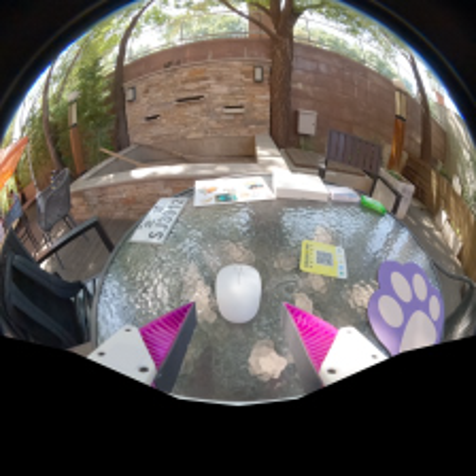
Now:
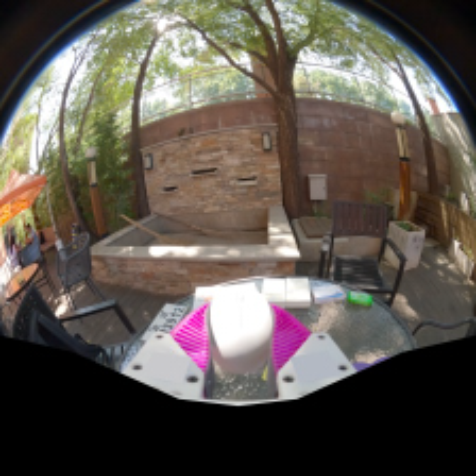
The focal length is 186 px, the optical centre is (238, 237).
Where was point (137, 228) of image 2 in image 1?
[116, 159]
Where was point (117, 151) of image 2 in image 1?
[100, 89]
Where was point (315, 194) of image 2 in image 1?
[304, 128]
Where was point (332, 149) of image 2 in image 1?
[325, 91]
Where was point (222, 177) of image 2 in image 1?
[207, 104]
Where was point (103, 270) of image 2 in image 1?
[82, 207]
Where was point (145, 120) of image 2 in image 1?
[130, 59]
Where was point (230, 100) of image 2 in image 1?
[223, 38]
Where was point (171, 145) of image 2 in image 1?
[155, 77]
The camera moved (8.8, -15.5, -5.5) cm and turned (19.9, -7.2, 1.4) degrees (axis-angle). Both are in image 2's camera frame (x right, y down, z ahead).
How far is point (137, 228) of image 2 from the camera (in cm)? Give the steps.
Match in image 1: (116, 159)
Lens distortion: too large to triangulate
Depth ≈ 288.6 cm
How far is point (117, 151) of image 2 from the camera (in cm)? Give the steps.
Match in image 1: (100, 89)
Lens distortion: too large to triangulate
Depth ≈ 257.0 cm
